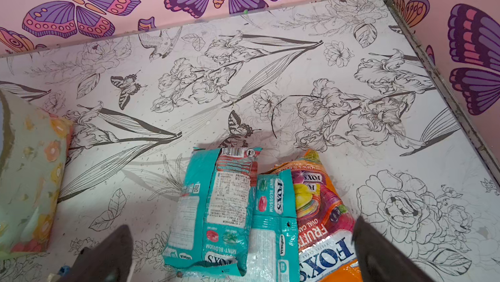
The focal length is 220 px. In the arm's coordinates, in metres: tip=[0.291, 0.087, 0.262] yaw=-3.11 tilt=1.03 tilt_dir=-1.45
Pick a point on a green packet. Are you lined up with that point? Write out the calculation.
Green packet: at (273, 272)
Going straight down, the gripper lands at: (267, 250)
Gap right in the picture: about 0.004 m
Gap up in the picture: about -0.020 m
Picture right, in the arm's axes = (cos(yaw), sin(yaw)) = (cos(-3.11), sin(-3.11)) = (-1.000, -0.032)
Picture up, in the arm's axes = (-sin(yaw), cos(yaw)) = (0.032, -1.000)
Move = gap right * picture right + gap up * picture up = 0.004 * (-1.000, -0.032) + (-0.020) * (0.032, -1.000) = (-0.005, 0.020) m
New position = tip + move = (0.291, 0.087) + (-0.005, 0.020) = (0.286, 0.107) m
Length of the move = sqrt((-0.005)^2 + 0.020^2) = 0.021 m
Lined up (within 0.02 m)? 0.021 >= 0.02, so no
